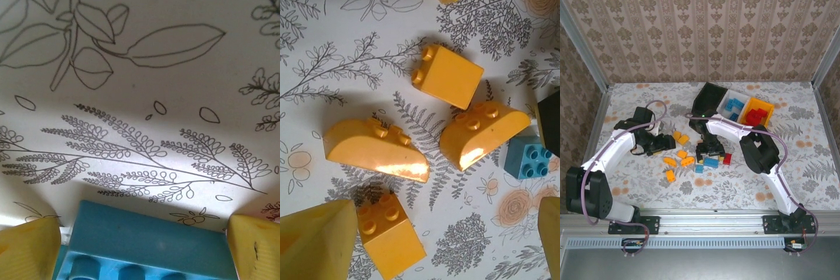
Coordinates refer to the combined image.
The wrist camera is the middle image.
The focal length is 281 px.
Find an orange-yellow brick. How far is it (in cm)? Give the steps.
Pixel: (391, 233)
Edge pixels: (365, 248), (411, 223)
Size in pixels = √((411 - 365)² + (248 - 223)²) = 52 px
True size ≈ 3.1 cm
Depth = focal length · true size / size in pixels = 281 · 3.1 / 52 = 16.8 cm
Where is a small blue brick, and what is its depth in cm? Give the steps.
Pixel: (530, 158)
Edge pixels: (524, 179), (532, 136)
Size in pixels = √((532 - 524)² + (179 - 136)²) = 44 px
True size ≈ 3.7 cm
Depth = focal length · true size / size in pixels = 281 · 3.7 / 44 = 23.6 cm
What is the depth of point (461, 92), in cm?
19.0
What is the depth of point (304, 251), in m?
0.062
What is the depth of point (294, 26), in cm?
15.2
